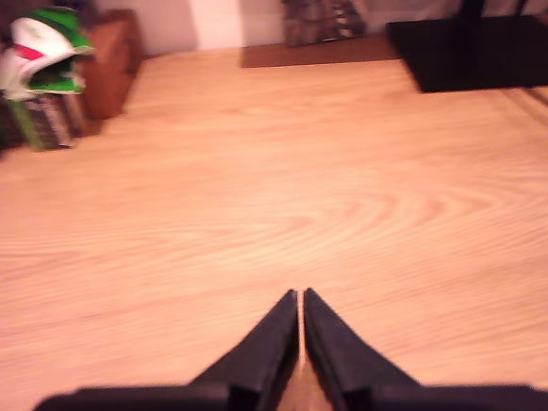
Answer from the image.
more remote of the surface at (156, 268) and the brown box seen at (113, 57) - the brown box seen at (113, 57)
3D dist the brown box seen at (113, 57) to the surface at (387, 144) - 26.6 cm
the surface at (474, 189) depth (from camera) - 29.5 cm
